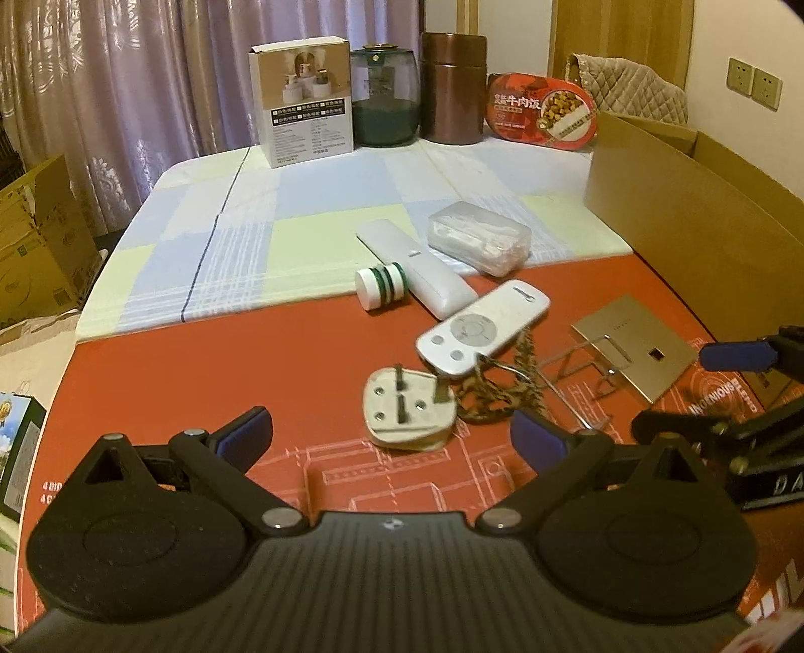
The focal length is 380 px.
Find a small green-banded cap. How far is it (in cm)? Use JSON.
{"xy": [381, 287], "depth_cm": 27.3}
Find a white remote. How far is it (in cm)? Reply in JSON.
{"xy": [483, 334], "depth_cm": 24.8}
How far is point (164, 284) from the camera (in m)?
0.32
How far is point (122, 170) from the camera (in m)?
1.15
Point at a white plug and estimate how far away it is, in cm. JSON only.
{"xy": [408, 410], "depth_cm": 19.9}
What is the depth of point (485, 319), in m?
0.26
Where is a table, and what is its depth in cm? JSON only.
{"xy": [211, 362], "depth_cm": 25.1}
